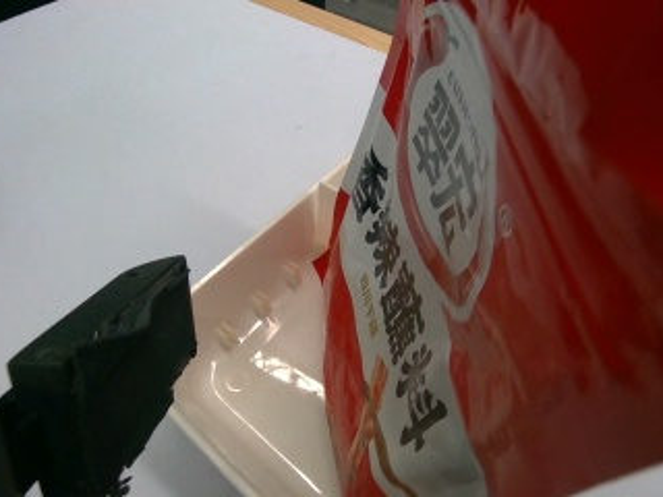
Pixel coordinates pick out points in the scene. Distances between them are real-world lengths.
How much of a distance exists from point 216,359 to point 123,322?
7.09 inches

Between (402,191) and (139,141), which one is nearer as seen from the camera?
(402,191)

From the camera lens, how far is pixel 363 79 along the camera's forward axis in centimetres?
39.6

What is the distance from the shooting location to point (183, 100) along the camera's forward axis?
0.387 meters

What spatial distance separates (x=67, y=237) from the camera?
305 mm

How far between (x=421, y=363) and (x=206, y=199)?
232mm

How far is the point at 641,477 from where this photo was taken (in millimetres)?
203

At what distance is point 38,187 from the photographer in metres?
0.332

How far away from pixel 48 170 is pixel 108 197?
0.191ft

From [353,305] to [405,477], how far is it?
7.0 centimetres

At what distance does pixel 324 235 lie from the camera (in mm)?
263

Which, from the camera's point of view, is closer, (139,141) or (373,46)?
(139,141)

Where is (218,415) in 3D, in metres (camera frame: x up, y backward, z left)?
(-0.084, -0.230, 0.056)

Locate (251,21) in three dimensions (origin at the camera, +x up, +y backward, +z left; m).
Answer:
(0.230, -0.461, 0.080)

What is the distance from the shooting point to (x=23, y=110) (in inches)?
15.10

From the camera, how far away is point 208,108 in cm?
37.9

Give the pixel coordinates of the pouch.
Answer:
[562, 249]

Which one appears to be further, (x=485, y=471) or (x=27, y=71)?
(x=27, y=71)
